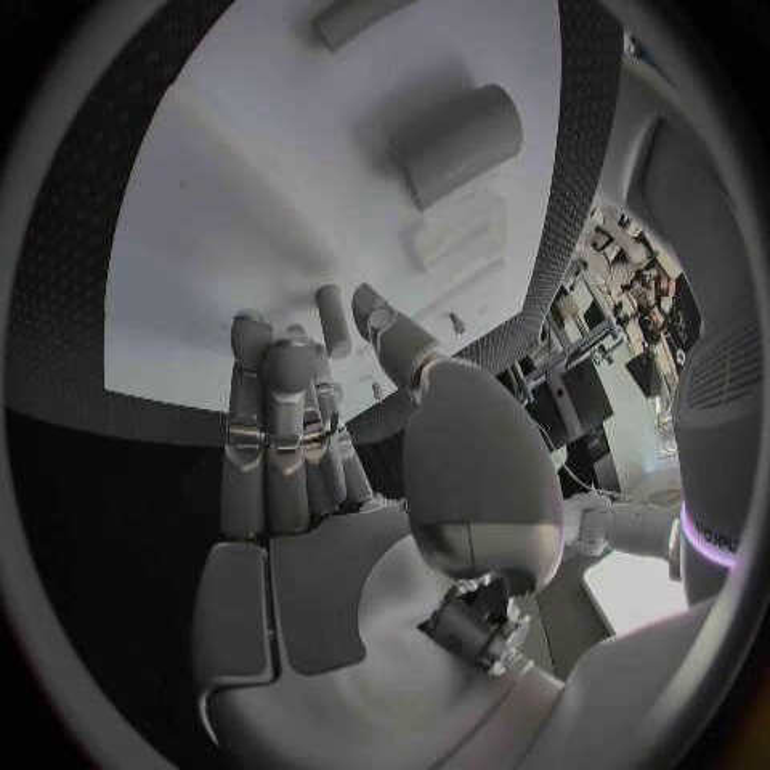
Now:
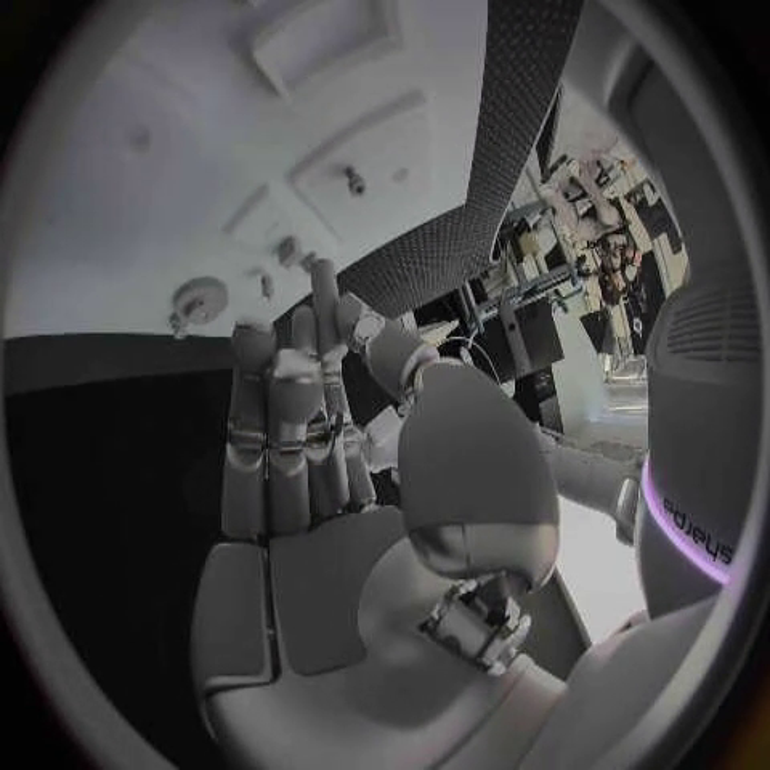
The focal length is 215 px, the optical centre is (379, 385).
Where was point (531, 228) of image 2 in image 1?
[568, 291]
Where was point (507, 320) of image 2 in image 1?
[555, 386]
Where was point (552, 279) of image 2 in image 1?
[594, 337]
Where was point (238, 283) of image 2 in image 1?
[349, 384]
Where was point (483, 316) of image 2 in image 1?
[531, 385]
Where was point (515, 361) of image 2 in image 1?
[566, 426]
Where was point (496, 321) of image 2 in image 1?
[544, 388]
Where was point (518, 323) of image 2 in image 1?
[567, 388]
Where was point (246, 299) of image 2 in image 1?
[350, 395]
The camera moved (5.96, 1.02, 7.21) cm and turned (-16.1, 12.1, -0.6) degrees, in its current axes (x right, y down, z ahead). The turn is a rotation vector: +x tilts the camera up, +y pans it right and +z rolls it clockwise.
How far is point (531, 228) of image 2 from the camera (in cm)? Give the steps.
Same point in image 1: (568, 291)
Lens distortion: too large to triangulate
Estimated depth ~ 102.6 cm
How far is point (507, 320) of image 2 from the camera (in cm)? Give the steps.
Same point in image 1: (555, 386)
Lens distortion: too large to triangulate
Estimated depth ~ 115.5 cm
